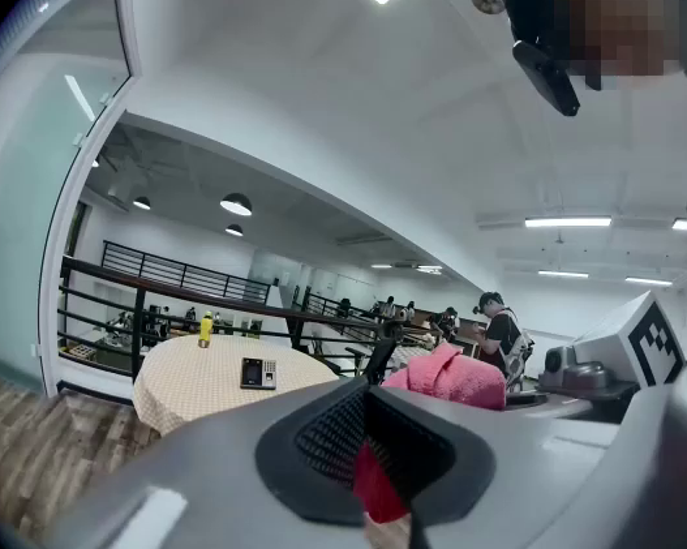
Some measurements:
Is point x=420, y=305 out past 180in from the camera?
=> yes
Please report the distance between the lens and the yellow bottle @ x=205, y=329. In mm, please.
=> about 1111mm
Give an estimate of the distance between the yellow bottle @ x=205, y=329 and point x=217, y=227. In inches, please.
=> about 267.0in
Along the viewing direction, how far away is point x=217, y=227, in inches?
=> about 254.5in
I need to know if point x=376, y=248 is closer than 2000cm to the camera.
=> yes
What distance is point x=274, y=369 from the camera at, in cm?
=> about 93.2cm
